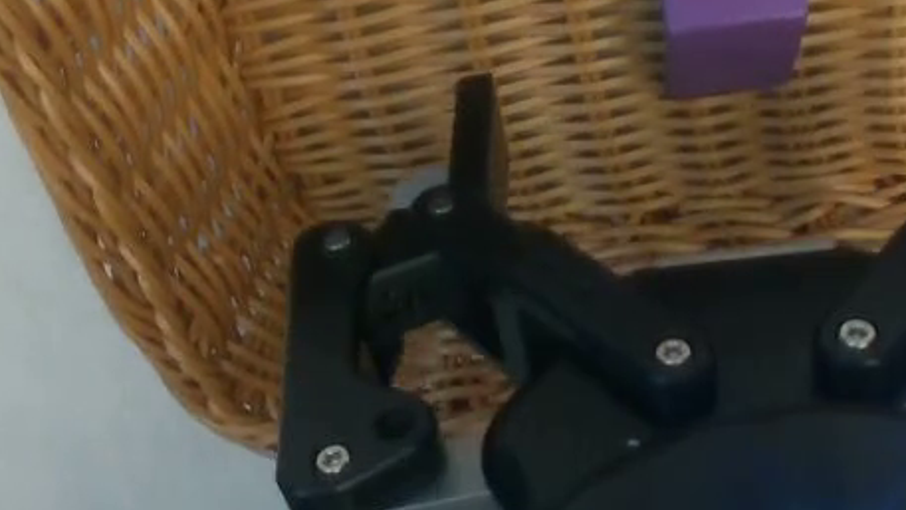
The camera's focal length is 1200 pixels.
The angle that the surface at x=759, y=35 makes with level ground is 41 degrees.
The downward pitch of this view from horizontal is 55 degrees.
